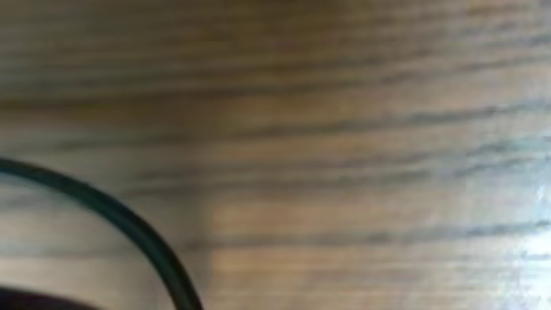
the surface at (447, 182) depth estimate = 9.5 cm
the surface at (465, 273) to the surface at (182, 267) dist = 4.5 cm
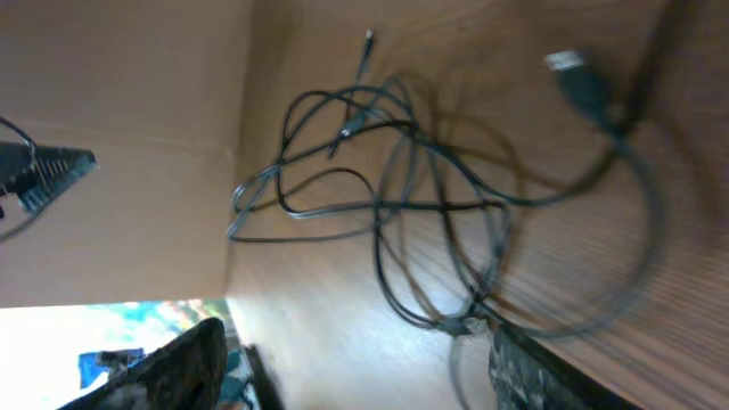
the surface at (383, 229) depth estimate = 32.5 cm
the surface at (639, 87) to the surface at (693, 335) dist = 10.0 cm
